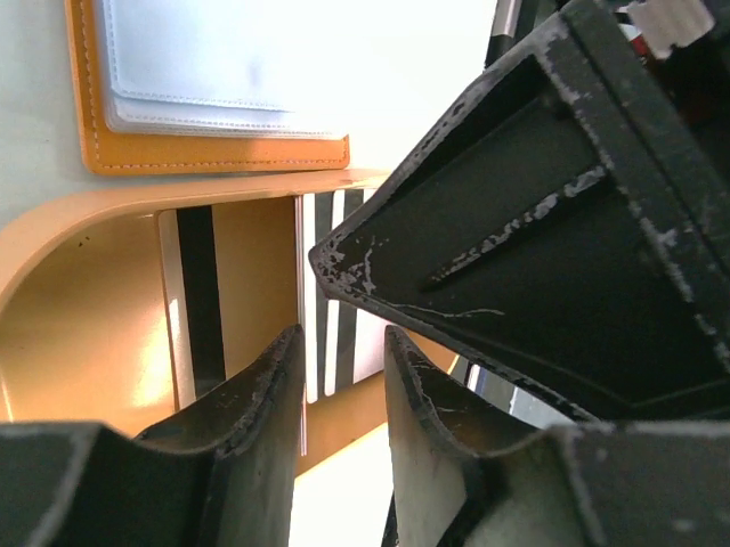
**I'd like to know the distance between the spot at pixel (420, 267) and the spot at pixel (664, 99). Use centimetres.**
~5.4 cm

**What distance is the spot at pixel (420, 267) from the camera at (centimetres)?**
The spot at pixel (420, 267) sits about 10.7 cm away.

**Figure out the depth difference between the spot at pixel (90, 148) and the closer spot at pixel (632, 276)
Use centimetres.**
About 5.4 cm.

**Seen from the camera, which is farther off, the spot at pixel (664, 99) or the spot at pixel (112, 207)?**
Probably the spot at pixel (112, 207).

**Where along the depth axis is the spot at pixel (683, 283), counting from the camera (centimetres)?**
Somewhere near 6.6 cm.

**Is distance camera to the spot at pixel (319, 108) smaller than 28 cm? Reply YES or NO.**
YES

